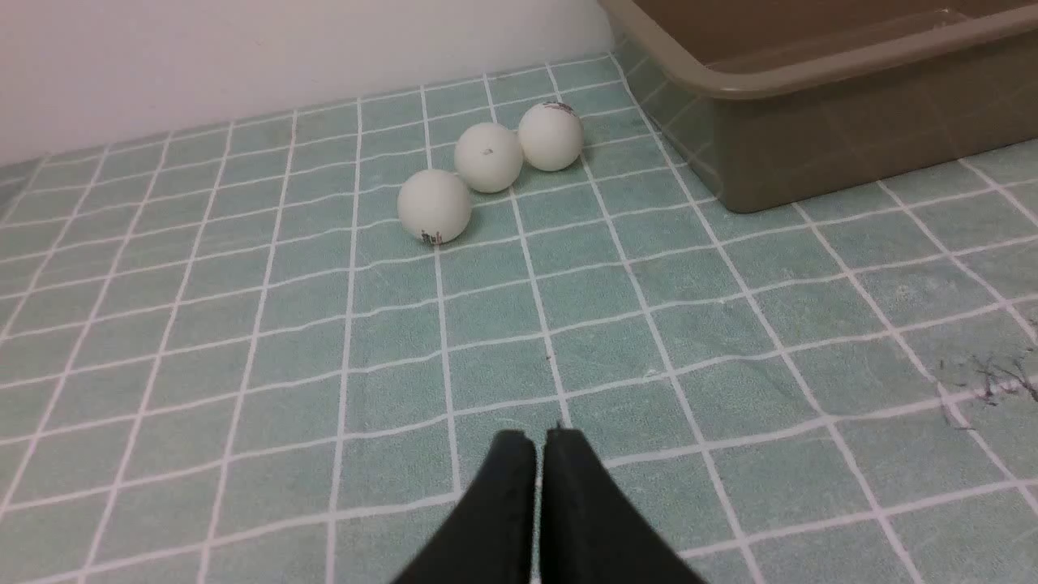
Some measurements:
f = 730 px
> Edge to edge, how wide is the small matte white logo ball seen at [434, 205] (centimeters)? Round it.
Looks like 4 centimeters.
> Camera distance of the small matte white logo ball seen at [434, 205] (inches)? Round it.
I'd say 15 inches.
